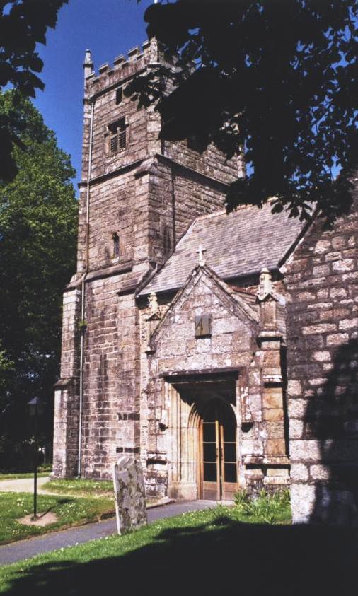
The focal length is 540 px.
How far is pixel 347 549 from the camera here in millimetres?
5758

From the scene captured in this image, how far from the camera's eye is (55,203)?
97.0ft

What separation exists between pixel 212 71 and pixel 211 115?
1.22ft

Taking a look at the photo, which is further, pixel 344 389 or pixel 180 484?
pixel 180 484

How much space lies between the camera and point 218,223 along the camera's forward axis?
19781 millimetres

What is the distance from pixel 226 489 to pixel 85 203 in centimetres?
1385

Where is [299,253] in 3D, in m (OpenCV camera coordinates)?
(1.63, -0.60, 7.30)

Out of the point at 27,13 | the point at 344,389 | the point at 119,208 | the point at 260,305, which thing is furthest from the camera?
the point at 119,208

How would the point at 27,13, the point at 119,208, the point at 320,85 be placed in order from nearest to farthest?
the point at 27,13, the point at 320,85, the point at 119,208

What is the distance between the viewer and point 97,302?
20.5 metres

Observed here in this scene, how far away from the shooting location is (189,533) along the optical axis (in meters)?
8.23

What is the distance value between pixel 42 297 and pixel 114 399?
1199 cm

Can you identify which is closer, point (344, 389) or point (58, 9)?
point (58, 9)

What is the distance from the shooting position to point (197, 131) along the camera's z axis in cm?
442

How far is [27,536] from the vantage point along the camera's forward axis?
1013 centimetres

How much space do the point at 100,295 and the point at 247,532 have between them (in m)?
13.8

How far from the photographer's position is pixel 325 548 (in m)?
5.93

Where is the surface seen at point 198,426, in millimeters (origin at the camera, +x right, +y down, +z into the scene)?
(492, 3256, 13664)

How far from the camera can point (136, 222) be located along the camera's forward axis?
19.9m

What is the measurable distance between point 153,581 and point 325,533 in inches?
80.5

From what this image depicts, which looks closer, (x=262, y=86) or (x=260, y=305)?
(x=262, y=86)

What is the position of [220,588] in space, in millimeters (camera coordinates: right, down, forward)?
(400, 2809, 5219)

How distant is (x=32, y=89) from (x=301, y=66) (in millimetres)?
2438
